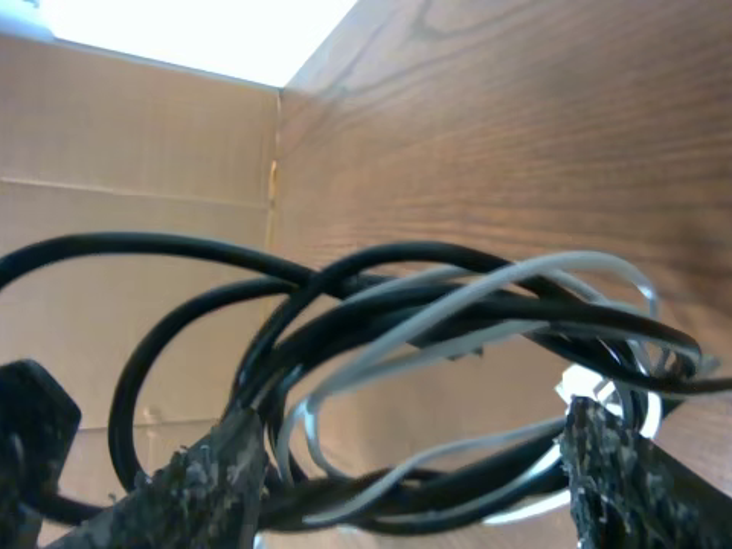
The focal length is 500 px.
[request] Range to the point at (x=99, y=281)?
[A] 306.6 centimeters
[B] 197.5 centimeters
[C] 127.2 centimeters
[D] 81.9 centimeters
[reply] D
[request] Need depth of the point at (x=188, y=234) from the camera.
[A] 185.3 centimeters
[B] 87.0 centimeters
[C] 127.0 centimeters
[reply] B
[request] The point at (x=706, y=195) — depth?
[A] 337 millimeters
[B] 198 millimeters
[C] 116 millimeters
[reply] B
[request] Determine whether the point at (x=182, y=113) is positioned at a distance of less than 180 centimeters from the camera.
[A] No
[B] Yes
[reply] B
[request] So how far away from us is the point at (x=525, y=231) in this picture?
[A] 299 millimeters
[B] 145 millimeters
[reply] A
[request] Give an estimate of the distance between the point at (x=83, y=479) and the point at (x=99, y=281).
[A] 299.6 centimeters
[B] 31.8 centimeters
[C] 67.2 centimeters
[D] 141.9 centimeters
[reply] B
